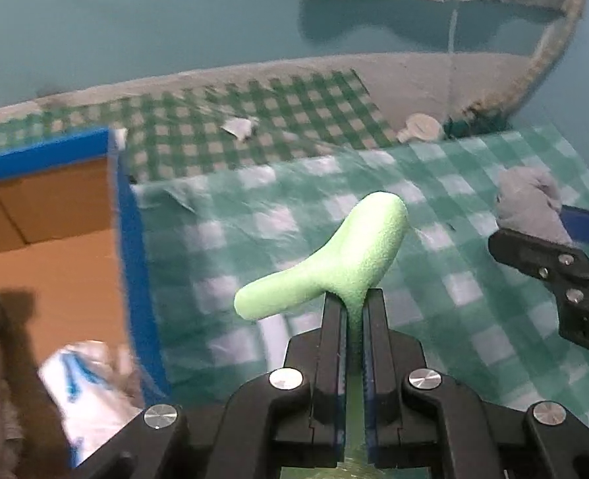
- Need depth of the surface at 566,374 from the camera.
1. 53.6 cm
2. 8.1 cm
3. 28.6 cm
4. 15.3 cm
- 3. 28.6 cm
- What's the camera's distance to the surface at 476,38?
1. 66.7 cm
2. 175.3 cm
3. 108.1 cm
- 3. 108.1 cm
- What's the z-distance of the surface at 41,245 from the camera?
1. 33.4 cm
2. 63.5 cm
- 1. 33.4 cm
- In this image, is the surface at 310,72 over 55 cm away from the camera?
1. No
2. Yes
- 2. Yes
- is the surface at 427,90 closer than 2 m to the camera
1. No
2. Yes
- 2. Yes
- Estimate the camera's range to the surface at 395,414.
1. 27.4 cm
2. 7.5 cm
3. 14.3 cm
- 2. 7.5 cm
